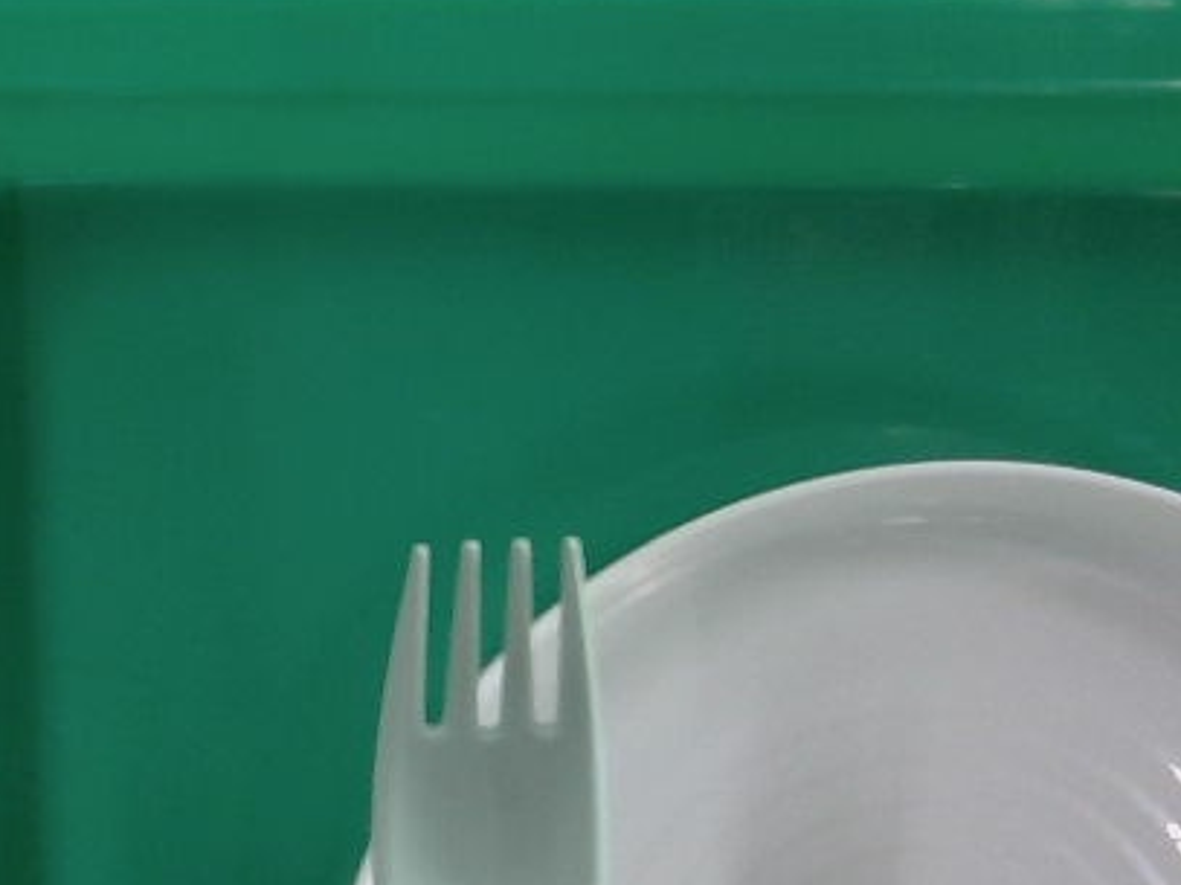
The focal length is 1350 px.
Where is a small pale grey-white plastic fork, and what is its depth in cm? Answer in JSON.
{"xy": [488, 805], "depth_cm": 14.4}
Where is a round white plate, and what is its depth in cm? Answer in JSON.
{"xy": [964, 732], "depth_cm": 20.4}
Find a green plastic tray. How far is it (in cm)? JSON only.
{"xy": [146, 309], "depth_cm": 21.0}
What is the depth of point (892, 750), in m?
0.20
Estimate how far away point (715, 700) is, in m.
0.20
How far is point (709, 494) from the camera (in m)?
0.21
